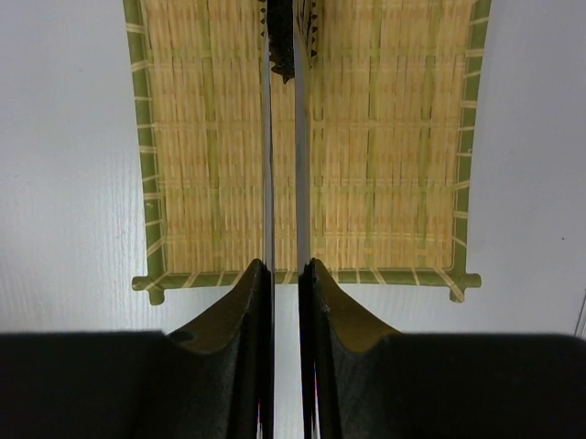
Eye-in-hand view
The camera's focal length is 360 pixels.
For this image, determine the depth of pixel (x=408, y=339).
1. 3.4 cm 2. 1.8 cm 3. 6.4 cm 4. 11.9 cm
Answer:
1.
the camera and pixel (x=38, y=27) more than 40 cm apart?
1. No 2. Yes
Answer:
1.
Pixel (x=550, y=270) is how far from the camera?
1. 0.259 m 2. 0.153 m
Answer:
1.
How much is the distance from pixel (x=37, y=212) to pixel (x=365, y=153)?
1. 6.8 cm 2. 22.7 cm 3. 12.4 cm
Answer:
2.
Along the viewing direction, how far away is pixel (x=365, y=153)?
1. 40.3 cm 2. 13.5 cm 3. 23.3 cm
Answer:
3.
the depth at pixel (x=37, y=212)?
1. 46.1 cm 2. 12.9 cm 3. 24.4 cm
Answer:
3.
